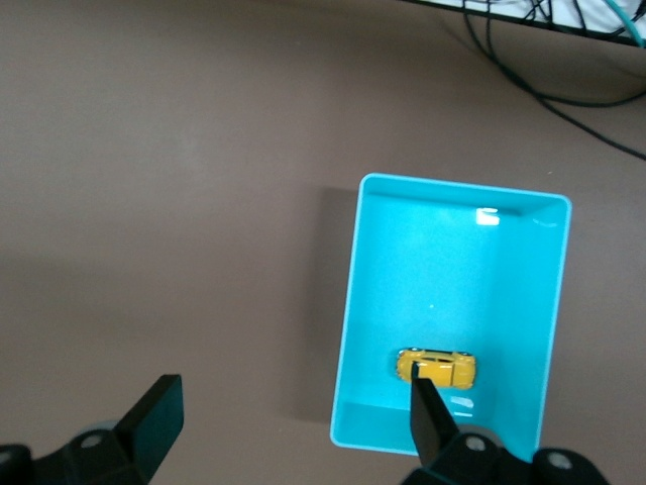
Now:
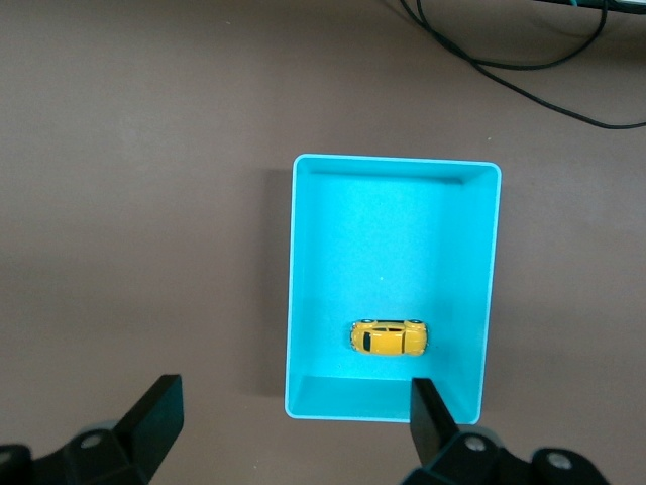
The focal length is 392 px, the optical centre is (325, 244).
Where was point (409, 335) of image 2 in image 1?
[458, 368]
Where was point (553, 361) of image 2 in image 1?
[608, 407]
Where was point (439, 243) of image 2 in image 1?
[494, 274]
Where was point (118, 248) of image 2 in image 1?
[167, 255]
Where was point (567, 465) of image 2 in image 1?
on the gripper
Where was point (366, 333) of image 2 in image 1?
[414, 362]
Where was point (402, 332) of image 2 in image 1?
[451, 364]
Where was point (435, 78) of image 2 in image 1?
[499, 109]
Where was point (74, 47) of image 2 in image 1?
[146, 57]
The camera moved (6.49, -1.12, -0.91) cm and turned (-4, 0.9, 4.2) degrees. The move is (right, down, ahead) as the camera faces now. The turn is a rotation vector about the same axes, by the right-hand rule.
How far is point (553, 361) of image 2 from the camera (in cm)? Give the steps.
In image 1: (608, 407)
Lens distortion: small
Without the rotation = (608, 407) rotated by (4, -0.9, -4.2) degrees = (602, 354)
Shift in x = 602 - 553 = 49 px
Pixels from centre = 602 - 325 = 277 px
Depth = (focal length * move right - pixels from centre * move ahead) / shift = (392 * 6.49 - 277 * (-0.91)) / 49 = (2544.08 - (-252.07)) / 49 = 2796.15 / 49 = 57.1 cm
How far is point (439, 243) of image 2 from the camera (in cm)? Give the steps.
In image 1: (494, 274)
Lens distortion: small
Without the rotation = (494, 274) rotated by (4, -0.9, -4.2) degrees = (487, 234)
Shift in x = 487 - 439 = 48 px
Pixels from centre = 487 - 325 = 162 px
Depth = (focal length * move right - pixels from centre * move ahead) / shift = (392 * 6.49 - 162 * (-0.91)) / 48 = (2544.08 - (-147.42)) / 48 = 2691.5 / 48 = 56.1 cm
